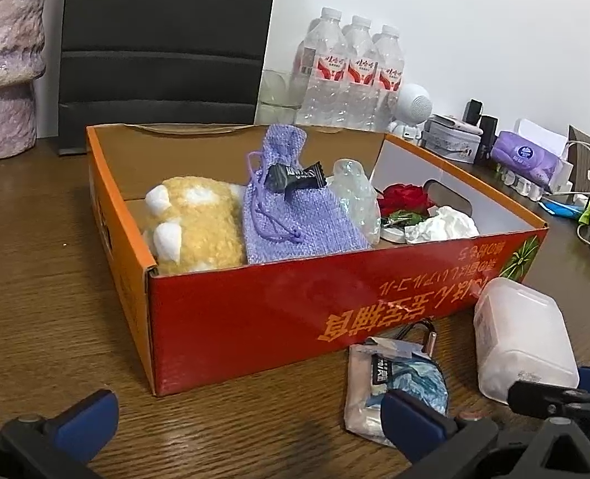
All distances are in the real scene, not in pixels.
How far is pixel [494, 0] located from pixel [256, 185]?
~0.886 meters

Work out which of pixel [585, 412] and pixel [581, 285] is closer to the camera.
pixel [585, 412]

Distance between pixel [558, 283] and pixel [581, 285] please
~0.053 meters

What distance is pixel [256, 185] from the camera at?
~0.238 meters

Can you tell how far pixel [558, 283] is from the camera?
~0.399 meters

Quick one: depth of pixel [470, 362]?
~0.247 meters

